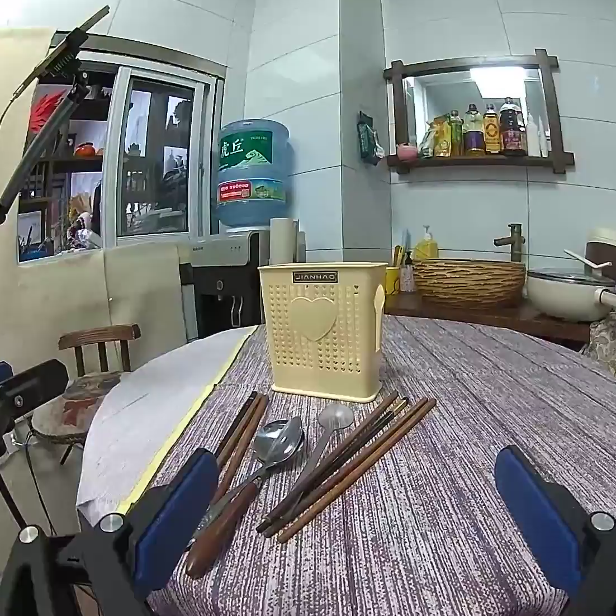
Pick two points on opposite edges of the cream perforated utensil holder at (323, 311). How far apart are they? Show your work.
True size ≈ 13.5 cm
Opposite edges: (267, 332), (380, 332)
Size in the image = 380 − 267 = 113 px
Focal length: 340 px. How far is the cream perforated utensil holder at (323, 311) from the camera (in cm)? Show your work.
Depth = focal length × true size / size in the image = 340 × 13.5 / 113 = 40.6 cm
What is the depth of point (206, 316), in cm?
117.3
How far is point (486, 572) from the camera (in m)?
0.157
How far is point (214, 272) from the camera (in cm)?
106.4
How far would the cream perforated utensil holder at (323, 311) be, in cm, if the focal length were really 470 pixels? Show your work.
Depth = focal length × true size / size in the image = 470 × 13.5 / 113 = 56.2 cm
